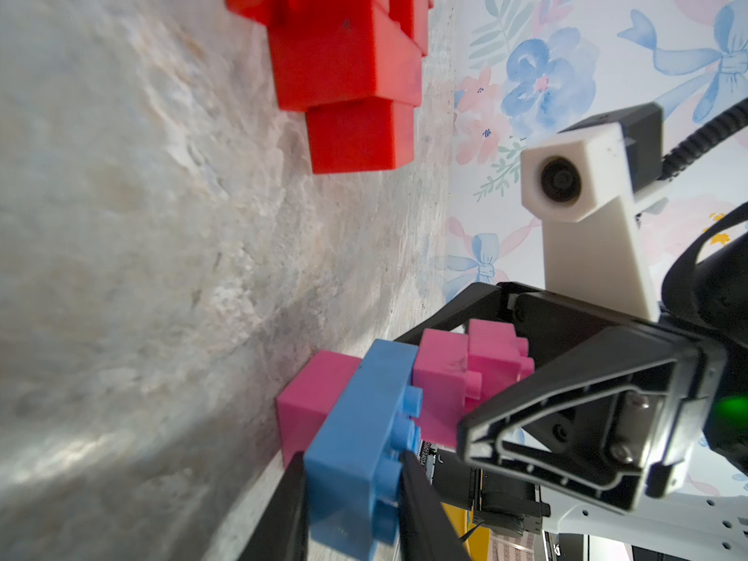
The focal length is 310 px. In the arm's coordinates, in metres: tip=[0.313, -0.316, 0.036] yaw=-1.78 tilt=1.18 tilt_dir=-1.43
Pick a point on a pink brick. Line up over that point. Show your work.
Pink brick: pixel (305, 402)
Spot straight below the gripper: (293, 445)
Gap right in the image ≈ 0.000 m
Gap up in the image ≈ 0.014 m
Image right, in the arm's axes = (cos(yaw), sin(yaw)) = (cos(-1.78), sin(-1.78)) = (-0.208, -0.978)
Image up, in the arm's axes = (-sin(yaw), cos(yaw)) = (0.978, -0.208)
Move = gap right × image right + gap up × image up = 0.000 × (-0.208, -0.978) + 0.014 × (0.978, -0.208) = (0.014, -0.003) m
New position = tip + move = (0.313, -0.316) + (0.014, -0.003) = (0.327, -0.319) m
Length of the move = √(0.014² + (-0.003)²) = 0.014 m
Already lined up (within 0.02 m)? 0.014 < 0.02, so yes
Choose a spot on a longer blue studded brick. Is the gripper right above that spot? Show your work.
Longer blue studded brick: pixel (352, 464)
Spot straight below the gripper: (293, 445)
Gap right in the image ≈ -0.015 m (as if seen from straight overhead; perspective puts the point's pixel right of the landing spot)
Gap up in the image ≈ 0.011 m (as if seen from straight overhead; perspective puts the point's pixel below the landing spot)
Image right, in the arm's axes = (cos(yaw), sin(yaw)) = (cos(-1.78), sin(-1.78)) = (-0.208, -0.978)
Image up, in the arm's axes = (-sin(yaw), cos(yaw)) = (0.978, -0.208)
Move = gap right × image right + gap up × image up = -0.015 × (-0.208, -0.978) + 0.011 × (0.978, -0.208) = (0.014, 0.012) m
New position = tip + move = (0.313, -0.316) + (0.014, 0.012) = (0.327, -0.304) m
Length of the move = √(0.014² + 0.012²) = 0.018 m
Lined up (within 0.02 m)? 0.018 < 0.02, so yes
